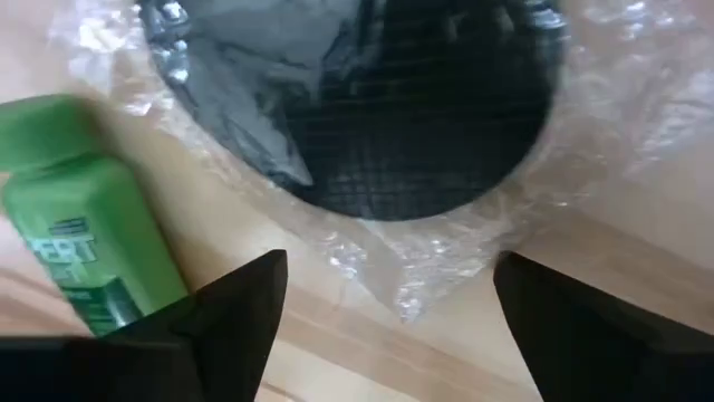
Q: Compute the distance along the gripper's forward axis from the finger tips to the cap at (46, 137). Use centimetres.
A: 0.6 centimetres
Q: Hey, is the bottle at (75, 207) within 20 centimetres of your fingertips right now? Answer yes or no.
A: yes
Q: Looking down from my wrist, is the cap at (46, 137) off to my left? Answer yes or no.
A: yes
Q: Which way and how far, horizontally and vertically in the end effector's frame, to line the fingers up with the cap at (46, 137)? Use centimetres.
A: left 9.9 centimetres, up 3.7 centimetres
